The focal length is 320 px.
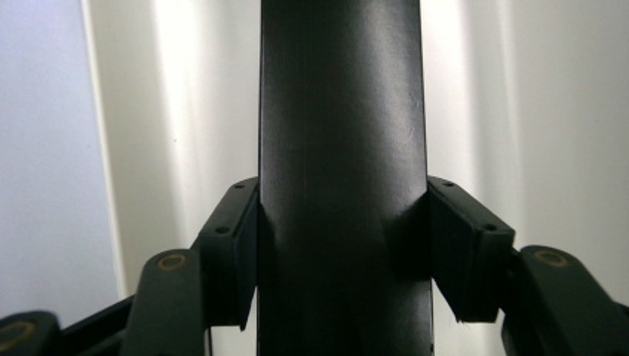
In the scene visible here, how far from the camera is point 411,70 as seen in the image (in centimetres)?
9.3

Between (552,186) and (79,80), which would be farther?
(552,186)

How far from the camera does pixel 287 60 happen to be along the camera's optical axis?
0.091m

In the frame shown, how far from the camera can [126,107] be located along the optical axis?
149 millimetres

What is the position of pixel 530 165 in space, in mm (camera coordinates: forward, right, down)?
(177, 120, -7)

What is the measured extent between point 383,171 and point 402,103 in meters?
0.021

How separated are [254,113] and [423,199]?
9.9 centimetres

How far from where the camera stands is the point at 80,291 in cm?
15.2

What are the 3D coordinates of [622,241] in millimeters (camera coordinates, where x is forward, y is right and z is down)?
(188, 181, 37)

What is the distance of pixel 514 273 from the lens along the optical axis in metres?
0.066

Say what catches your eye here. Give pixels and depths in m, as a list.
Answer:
- tray (184, 111): 0.153 m

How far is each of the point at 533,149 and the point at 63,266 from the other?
24.7 centimetres

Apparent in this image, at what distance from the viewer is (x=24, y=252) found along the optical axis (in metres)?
0.147

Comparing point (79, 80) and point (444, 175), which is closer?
point (79, 80)

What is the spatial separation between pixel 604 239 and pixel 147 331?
9.38 inches

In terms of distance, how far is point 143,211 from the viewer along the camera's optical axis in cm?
15.3

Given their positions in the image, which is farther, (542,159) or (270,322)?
(542,159)

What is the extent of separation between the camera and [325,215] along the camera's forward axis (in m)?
0.086
